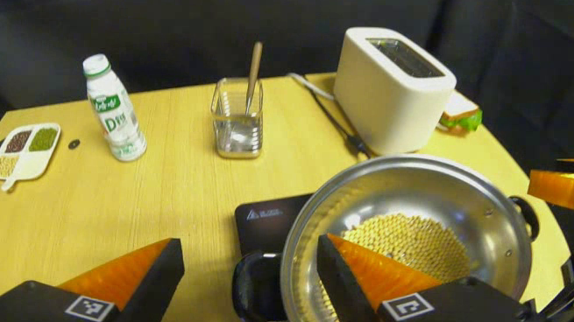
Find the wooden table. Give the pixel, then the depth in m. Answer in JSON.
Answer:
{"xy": [79, 215], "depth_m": 0.321}

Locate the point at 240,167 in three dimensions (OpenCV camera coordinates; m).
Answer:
(-0.070, 0.012, 0.421)

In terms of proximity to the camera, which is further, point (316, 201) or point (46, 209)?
point (46, 209)

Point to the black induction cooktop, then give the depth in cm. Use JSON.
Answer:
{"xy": [265, 217], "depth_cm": 31.9}

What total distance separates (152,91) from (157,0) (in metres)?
0.25

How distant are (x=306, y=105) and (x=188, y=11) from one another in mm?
335

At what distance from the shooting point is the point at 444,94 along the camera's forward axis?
36.9 centimetres

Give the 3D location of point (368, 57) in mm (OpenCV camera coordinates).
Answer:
(135, -180, 405)

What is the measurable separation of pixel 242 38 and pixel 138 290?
2.005ft

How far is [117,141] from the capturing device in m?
0.36

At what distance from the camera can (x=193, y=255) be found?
1.033ft

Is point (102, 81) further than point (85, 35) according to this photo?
No

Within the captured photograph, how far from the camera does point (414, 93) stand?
356mm

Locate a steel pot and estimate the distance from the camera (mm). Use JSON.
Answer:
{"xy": [412, 206], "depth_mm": 298}

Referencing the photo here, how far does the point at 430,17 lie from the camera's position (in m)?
0.62

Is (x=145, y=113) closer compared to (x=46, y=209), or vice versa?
(x=46, y=209)

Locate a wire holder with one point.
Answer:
(238, 119)

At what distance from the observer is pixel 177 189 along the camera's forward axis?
38.2cm

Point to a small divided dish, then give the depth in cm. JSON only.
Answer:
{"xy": [24, 150], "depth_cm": 36.5}

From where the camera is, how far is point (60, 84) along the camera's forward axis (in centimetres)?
47.6

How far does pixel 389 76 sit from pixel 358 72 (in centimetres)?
8.6

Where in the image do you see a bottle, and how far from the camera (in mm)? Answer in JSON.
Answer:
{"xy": [114, 110], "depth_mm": 321}

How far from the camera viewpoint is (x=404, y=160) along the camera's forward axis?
0.901ft
